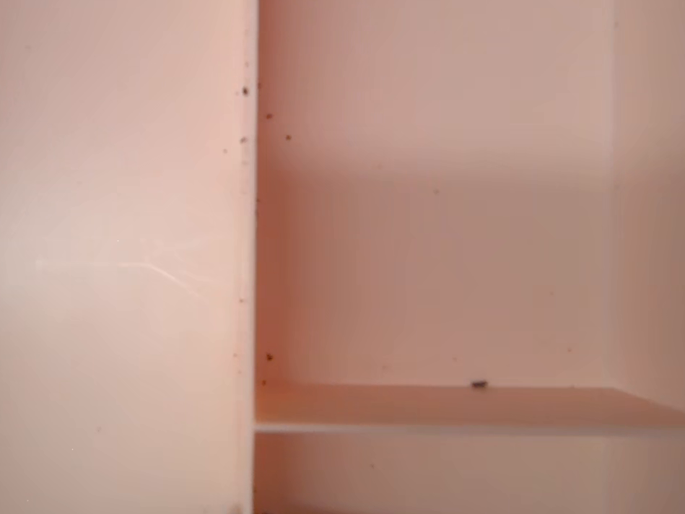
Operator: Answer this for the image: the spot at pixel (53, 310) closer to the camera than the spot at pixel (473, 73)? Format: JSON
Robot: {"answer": true}
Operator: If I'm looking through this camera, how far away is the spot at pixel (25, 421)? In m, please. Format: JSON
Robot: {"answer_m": 0.091}
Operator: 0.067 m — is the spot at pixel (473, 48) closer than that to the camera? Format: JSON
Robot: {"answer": false}
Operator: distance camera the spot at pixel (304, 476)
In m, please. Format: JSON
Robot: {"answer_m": 0.109}
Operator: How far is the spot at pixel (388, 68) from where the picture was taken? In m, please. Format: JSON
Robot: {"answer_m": 0.113}
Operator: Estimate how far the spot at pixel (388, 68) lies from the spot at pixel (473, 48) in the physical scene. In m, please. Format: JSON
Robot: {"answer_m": 0.020}
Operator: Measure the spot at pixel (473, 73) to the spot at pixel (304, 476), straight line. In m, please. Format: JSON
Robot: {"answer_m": 0.092}
